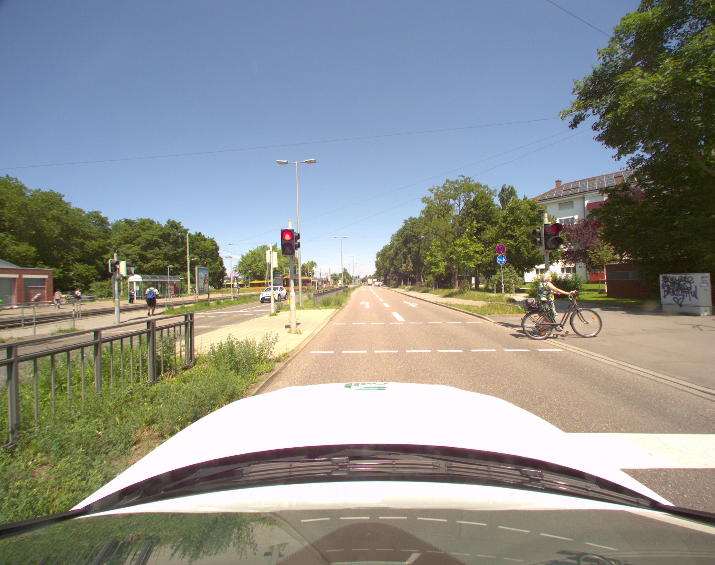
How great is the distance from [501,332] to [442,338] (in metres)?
1.99

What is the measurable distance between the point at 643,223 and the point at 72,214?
9528 cm

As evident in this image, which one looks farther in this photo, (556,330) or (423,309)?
(423,309)

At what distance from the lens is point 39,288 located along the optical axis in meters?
23.4

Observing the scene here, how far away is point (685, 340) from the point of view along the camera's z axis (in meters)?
5.81

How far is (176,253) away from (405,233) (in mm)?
50198

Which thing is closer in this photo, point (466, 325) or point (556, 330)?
point (556, 330)

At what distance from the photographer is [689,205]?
10133 millimetres

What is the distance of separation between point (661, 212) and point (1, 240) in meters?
73.0

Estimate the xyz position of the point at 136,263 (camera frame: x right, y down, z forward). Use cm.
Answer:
(-4120, -323, 4885)

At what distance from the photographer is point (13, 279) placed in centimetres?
2168

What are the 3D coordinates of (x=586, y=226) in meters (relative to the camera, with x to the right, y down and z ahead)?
(22.80, -5.45, 27.26)

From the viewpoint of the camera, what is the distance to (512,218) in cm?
2882

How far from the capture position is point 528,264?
28.8 m

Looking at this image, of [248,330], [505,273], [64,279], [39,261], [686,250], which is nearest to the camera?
[248,330]

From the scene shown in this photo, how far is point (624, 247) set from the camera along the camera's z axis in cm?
1251

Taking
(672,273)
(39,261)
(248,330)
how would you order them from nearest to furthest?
(248,330), (672,273), (39,261)

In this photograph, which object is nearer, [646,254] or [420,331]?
[420,331]

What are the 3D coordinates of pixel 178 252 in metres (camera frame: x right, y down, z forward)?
(-37.02, -5.71, 53.95)

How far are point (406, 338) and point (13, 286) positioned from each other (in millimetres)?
32834

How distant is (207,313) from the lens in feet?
55.2

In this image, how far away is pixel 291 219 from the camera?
7.94 m

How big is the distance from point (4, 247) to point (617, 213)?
72.9 m
